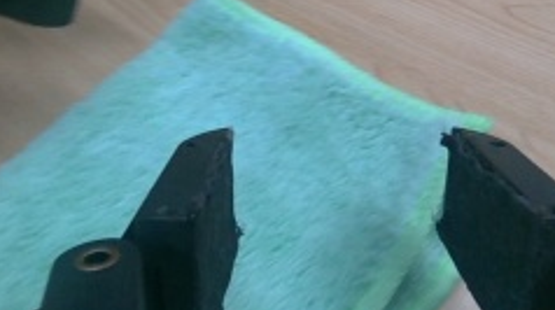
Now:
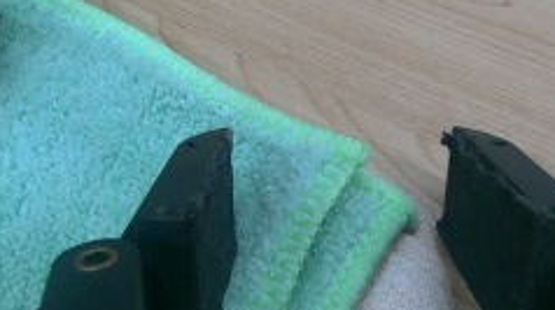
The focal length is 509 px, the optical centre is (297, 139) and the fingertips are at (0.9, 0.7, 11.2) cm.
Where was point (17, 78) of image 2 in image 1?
[213, 71]
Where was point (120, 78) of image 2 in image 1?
[298, 71]
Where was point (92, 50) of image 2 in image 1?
[274, 50]
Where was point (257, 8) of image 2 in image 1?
[388, 32]
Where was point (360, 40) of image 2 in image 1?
[470, 60]
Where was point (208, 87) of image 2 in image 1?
[364, 80]
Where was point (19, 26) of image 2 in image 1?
[216, 32]
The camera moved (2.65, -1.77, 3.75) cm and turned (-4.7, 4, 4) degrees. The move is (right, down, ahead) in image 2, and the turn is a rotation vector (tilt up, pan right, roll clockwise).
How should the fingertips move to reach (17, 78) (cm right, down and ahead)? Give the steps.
Same point in image 1: (213, 71)
Lens distortion: small
With the camera's turn undone = (213, 71) rotated by (4.7, -4, -4) degrees = (168, 34)
Parallax in x = 168 − 17 = 151 px
Pixels from centre = 168 − 297 = -129 px
Depth = (focal length × move right − pixels from centre × move ahead) / parallax = (509 × 2.65 − (-129) × 3.75) / 151 = (1348.85 − (-483.75)) / 151 = 1832.6 / 151 = 12.1 cm
Right of the camera = (x − centre x) × depth / focal length = (17 − 297) × 12.1 / 509 = -6.7 cm
Down from the camera = (y − centre y) × depth / focal length = (78 − 139) × 12.1 / 509 = -1.5 cm
From the fingertips = (right, down, depth) − fingertips = (-6.7, -1.5, 12.1) − (0.9, 0.7, 11.2) = (-7.6, -2.2, 0.9) cm
Between the fingers? no
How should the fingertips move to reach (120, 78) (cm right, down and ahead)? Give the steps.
Same point in image 1: (298, 71)
Lens distortion: small
With the camera's turn undone = (298, 71) rotated by (4.7, -4, -4) degrees = (256, 29)
Parallax in x = 256 − 120 = 136 px
Pixels from centre = 256 − 297 = -41 px
Depth = (focal length × move right − pixels from centre × move ahead) / parallax = (509 × 2.65 − (-41) × 3.75) / 136 = (1348.85 − (-153.75)) / 136 = 1502.6 / 136 = 11.0 cm
Right of the camera = (x − centre x) × depth / focal length = (120 − 297) × 11.0 / 509 = -3.8 cm
Down from the camera = (y − centre y) × depth / focal length = (78 − 139) × 11.0 / 509 = -1.3 cm
From the fingertips = (right, down, depth) − fingertips = (-3.8, -1.3, 11.0) − (0.9, 0.7, 11.2) = (-4.7, -2.0, -0.2) cm
Between the fingers? no
